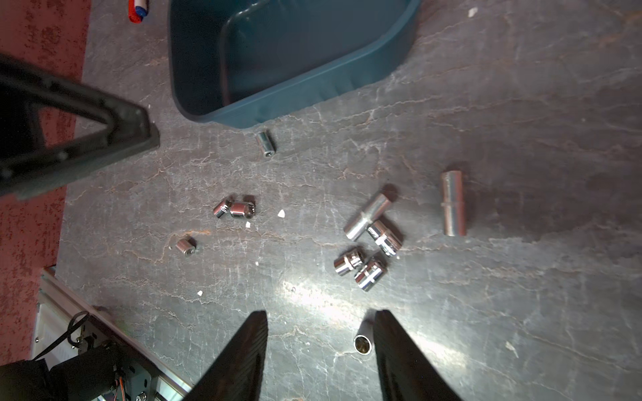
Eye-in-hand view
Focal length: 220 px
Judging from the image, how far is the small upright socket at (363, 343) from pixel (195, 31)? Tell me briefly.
The real-world distance between the small upright socket at (363, 343) and pixel (195, 31) is approximately 14.0 in.
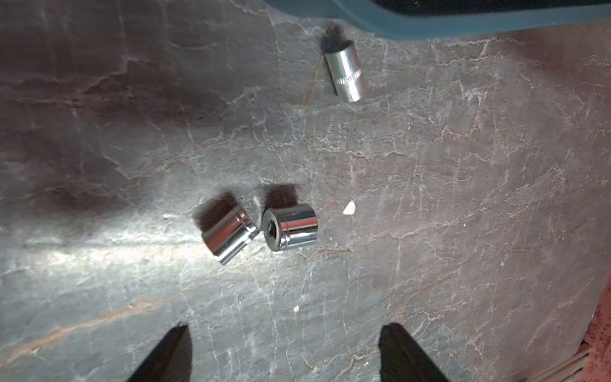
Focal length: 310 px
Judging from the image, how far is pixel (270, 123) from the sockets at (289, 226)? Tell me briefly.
The real-world distance between pixel (270, 123) and the sockets at (289, 226) is approximately 1.8 in.
